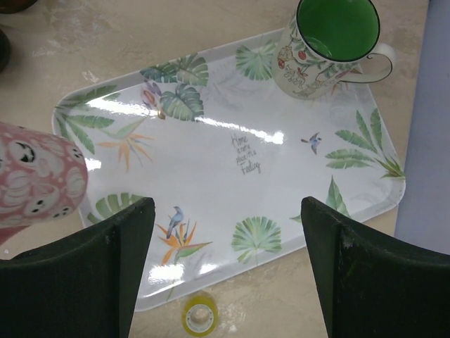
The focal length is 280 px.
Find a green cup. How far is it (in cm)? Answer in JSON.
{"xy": [330, 34], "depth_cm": 38.6}
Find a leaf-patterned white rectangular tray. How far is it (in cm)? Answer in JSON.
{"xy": [197, 133], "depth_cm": 39.2}
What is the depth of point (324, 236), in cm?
11.4
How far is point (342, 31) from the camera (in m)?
0.365
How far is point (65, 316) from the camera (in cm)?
7.1
